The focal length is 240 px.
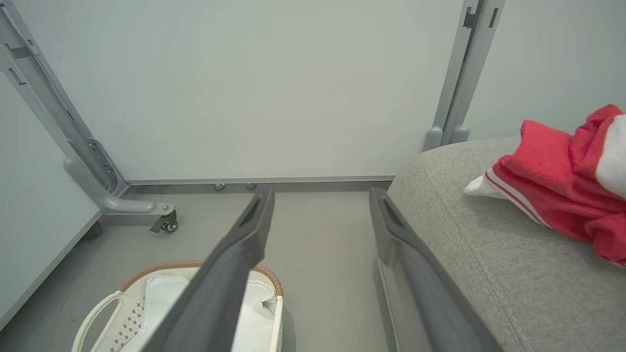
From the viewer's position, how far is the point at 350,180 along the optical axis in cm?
73.4

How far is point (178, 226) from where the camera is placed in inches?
27.73

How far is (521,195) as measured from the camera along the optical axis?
0.21 m

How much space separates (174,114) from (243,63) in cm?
23.9

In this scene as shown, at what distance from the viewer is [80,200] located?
1.968 feet

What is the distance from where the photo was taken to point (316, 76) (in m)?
0.55

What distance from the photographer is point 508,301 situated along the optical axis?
0.629 feet

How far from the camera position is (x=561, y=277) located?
0.18 meters

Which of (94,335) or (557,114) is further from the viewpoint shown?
(557,114)

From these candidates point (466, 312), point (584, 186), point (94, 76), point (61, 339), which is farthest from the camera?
point (94, 76)

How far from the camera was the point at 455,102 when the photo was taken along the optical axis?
57.8 cm

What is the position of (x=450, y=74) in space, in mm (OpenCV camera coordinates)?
(312, -232, 539)

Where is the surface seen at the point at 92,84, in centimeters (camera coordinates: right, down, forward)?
(-55.2, -22.7, 57.4)

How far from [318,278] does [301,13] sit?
0.57m

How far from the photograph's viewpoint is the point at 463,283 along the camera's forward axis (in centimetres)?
22.4

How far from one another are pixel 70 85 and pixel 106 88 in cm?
9.8

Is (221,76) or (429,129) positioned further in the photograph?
(429,129)

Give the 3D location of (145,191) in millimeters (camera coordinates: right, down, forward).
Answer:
(-598, 57, 844)

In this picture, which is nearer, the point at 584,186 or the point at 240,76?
the point at 584,186

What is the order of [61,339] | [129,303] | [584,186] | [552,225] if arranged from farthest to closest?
[61,339] → [129,303] → [552,225] → [584,186]

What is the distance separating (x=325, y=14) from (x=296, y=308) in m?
0.61

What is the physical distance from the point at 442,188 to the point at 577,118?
23.70 inches

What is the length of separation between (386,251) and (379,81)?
543mm
